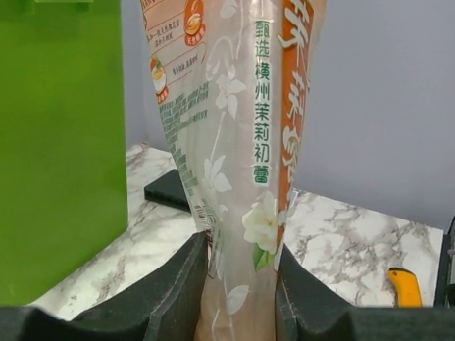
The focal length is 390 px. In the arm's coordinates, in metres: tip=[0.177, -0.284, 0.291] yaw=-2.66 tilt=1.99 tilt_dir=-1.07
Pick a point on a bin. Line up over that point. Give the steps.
Bin: at (31, 174)
Going straight down, the gripper lands: below the picture
Gap right in the picture ≈ -0.236 m
Gap up in the picture ≈ 0.269 m
Picture right, in the arm's axes = (cos(yaw), sin(yaw)) = (cos(-2.66), sin(-2.66)) = (-0.886, -0.463)
Picture up, in the arm's axes = (-sin(yaw), cos(yaw)) = (0.463, -0.886)
Move = gap right × picture right + gap up × picture up = -0.236 × (-0.886, -0.463) + 0.269 × (0.463, -0.886) = (0.334, -0.129) m
New position = tip + move = (0.177, -0.284) + (0.334, -0.129) = (0.511, -0.413) m
Length of the move = √(0.334² + (-0.129)²) = 0.358 m
Already lined up (within 0.02 m)? 0.358 ≥ 0.02, so no
